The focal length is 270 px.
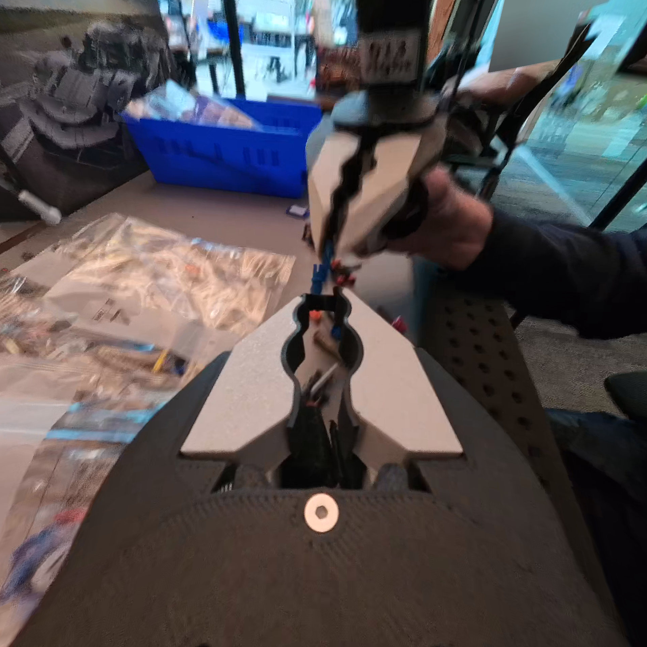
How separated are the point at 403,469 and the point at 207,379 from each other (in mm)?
59

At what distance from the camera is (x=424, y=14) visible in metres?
0.160

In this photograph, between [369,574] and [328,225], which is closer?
[369,574]

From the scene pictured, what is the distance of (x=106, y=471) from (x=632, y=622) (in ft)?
1.377

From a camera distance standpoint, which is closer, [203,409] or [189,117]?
[203,409]

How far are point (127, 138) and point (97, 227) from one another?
241mm

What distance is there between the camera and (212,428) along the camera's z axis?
68 mm

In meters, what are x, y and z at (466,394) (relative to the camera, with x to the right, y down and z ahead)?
(0.041, 0.020, 0.077)

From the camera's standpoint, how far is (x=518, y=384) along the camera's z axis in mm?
230

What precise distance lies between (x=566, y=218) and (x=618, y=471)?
2663 millimetres

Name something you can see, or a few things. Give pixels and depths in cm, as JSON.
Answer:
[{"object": "blue bin", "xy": [224, 153], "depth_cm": 43.5}, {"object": "blue pin", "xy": [320, 277], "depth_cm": 14.0}]

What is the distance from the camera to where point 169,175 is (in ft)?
1.557

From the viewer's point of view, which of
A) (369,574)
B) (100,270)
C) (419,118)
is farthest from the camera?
(100,270)

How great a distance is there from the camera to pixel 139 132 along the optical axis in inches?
16.66

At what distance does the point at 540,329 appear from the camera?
51.37 inches

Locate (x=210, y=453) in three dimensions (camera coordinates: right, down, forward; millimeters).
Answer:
(-26, 30, 63)

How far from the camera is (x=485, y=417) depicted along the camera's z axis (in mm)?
71

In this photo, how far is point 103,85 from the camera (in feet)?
1.362
